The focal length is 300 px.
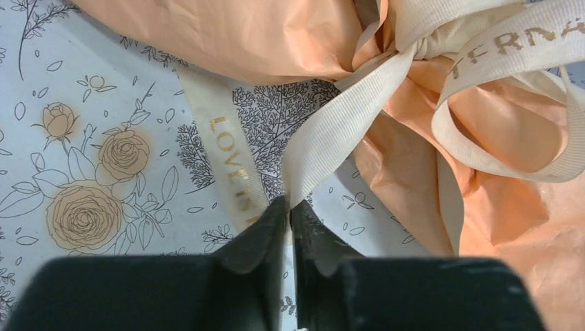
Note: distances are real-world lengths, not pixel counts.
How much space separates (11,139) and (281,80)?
151 mm

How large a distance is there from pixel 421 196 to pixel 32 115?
217 millimetres

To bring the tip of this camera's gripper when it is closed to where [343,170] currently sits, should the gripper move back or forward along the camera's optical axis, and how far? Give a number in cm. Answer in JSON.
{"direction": "forward", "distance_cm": 3.5}

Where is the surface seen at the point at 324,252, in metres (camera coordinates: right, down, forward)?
(0.008, 0.022, 0.079)

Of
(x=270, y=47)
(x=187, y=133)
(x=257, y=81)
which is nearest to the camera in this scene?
(x=270, y=47)

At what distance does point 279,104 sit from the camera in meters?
0.18

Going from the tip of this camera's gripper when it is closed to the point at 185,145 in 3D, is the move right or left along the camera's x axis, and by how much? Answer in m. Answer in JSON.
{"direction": "left", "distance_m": 0.061}

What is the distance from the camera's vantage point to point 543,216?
5.53 inches

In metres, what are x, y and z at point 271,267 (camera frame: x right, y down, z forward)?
(-0.005, 0.023, 0.069)

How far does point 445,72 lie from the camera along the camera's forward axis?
5.21 inches

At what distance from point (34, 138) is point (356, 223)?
19.0cm

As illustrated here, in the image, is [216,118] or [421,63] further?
[216,118]

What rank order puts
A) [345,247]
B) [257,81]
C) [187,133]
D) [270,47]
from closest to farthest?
[345,247], [270,47], [257,81], [187,133]

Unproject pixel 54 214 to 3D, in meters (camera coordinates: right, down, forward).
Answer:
(-0.132, 0.025, 0.161)

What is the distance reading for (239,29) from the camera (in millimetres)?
122

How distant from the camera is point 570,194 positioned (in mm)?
136

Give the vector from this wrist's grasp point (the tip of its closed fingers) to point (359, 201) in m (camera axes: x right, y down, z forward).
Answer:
(0.043, 0.002, 0.037)

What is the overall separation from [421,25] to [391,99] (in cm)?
3.5

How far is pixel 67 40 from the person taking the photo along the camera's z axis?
0.545 feet

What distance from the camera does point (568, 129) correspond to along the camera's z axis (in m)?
0.12

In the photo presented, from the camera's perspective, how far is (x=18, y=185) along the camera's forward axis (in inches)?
6.28

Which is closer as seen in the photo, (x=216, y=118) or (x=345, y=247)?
(x=345, y=247)

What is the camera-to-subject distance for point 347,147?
126 millimetres

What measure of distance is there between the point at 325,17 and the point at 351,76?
0.03 meters

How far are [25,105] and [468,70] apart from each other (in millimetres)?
220

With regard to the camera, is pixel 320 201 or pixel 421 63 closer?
pixel 421 63

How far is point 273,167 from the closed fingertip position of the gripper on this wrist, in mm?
37
